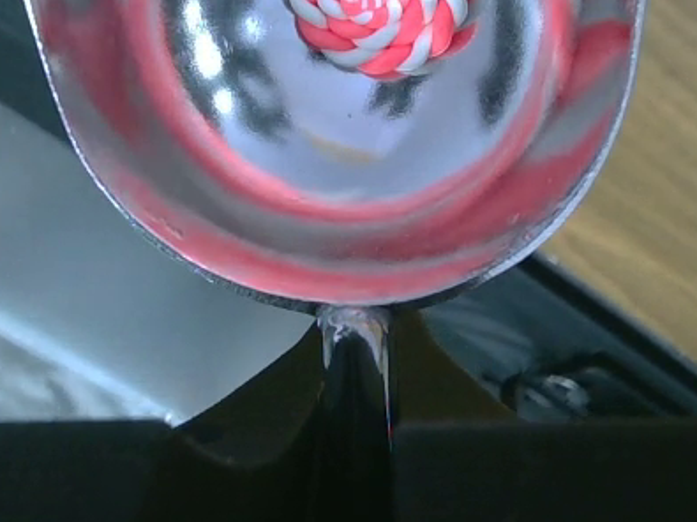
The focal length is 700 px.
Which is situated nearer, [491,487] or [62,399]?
[491,487]

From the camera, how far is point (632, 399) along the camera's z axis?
1.020 ft

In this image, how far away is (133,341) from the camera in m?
0.567

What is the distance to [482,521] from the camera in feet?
0.105

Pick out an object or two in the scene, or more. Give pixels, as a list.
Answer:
- shiny metal scoop (152, 119)

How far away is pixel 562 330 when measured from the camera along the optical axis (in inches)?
11.84

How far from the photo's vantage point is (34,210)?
43.0 centimetres

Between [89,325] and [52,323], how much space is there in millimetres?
65

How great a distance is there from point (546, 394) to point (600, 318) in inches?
2.75

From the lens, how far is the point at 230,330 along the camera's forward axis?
1.514ft

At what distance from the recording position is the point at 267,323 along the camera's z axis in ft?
1.405

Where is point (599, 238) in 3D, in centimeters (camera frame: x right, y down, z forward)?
(8.9, -0.8, 24.0)

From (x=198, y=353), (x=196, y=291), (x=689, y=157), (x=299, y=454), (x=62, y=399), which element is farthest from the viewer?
(x=62, y=399)

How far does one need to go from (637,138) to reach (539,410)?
0.194 meters

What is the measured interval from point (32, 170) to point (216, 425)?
35.0 centimetres

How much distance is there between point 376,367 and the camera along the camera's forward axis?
0.327 feet

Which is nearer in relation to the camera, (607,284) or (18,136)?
(607,284)

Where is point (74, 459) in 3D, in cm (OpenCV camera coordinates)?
(-1.3, 1.0, 3.5)
